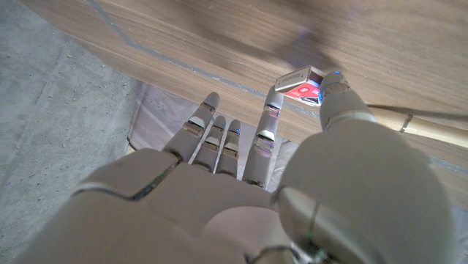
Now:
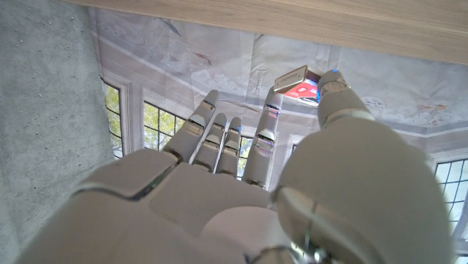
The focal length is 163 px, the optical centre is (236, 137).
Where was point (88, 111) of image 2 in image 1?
[100, 162]
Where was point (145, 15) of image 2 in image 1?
[190, 100]
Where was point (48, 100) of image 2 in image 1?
[69, 150]
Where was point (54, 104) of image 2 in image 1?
[72, 154]
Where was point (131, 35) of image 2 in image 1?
[172, 112]
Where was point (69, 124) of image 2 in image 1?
[76, 174]
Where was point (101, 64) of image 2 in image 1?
[133, 127]
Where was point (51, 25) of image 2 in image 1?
[105, 88]
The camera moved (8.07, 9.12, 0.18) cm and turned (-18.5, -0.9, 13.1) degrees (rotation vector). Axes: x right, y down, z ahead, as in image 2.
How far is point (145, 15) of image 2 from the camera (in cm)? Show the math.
In image 1: (190, 100)
Lens distortion: small, but non-square pixels can throw off triangulation
Estimated depth ≈ 46.3 cm
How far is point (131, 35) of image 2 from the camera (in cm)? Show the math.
In image 1: (172, 112)
Lens distortion: small, but non-square pixels can throw off triangulation
Estimated depth ≈ 48.3 cm
